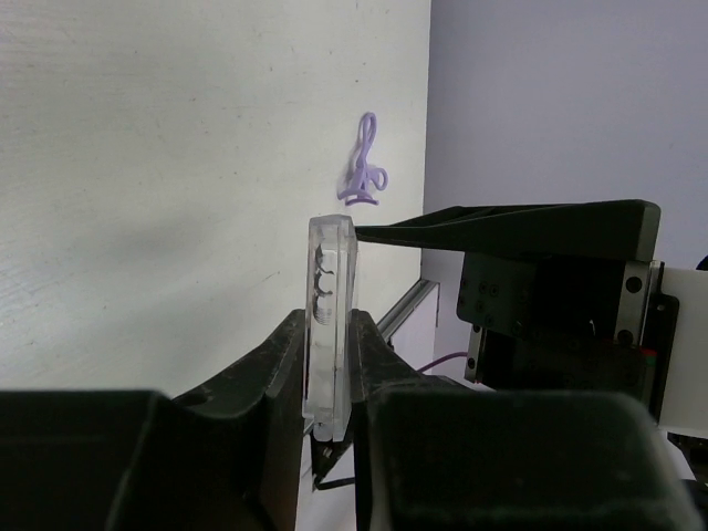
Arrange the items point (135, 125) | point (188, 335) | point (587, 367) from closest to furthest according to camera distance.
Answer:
point (587, 367), point (135, 125), point (188, 335)

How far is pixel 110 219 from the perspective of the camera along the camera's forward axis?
0.758ft

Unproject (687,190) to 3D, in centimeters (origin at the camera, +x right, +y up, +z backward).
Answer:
(42.6, 9.8, -53.5)

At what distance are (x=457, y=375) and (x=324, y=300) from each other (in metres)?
0.77

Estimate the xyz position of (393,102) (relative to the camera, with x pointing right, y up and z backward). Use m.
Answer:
(0.054, 0.190, -0.493)

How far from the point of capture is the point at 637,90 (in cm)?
52.0

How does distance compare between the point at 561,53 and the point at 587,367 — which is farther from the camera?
the point at 561,53

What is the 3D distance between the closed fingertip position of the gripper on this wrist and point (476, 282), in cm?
10.6

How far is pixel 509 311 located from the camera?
0.20 meters

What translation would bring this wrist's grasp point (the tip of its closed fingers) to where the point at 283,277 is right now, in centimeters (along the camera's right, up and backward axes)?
(-4.8, 1.0, -22.8)

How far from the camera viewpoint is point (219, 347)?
0.33 metres

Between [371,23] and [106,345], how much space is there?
1.205ft

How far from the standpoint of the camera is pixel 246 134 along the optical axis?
0.30 metres

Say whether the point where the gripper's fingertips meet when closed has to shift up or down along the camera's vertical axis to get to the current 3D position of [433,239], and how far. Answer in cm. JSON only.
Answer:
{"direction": "up", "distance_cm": 2.9}

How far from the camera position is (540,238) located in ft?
0.54

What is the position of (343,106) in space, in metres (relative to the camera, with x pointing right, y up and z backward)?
(-0.002, 0.153, -0.406)

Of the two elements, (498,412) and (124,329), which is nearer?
(498,412)

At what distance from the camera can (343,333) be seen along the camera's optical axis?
0.12 meters

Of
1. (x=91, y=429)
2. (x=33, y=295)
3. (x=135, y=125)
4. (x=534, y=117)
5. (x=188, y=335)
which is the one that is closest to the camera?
(x=91, y=429)

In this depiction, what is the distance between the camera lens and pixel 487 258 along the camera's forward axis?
0.22 m

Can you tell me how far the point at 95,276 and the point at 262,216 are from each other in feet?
0.45

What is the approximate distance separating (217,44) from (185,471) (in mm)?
284

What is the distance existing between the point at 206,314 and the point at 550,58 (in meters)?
0.53

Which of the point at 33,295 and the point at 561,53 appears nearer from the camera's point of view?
the point at 33,295

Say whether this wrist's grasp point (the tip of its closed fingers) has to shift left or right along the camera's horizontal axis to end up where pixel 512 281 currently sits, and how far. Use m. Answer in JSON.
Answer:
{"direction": "right", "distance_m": 0.084}

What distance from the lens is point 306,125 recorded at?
36.3 cm

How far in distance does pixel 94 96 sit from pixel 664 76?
0.59 metres
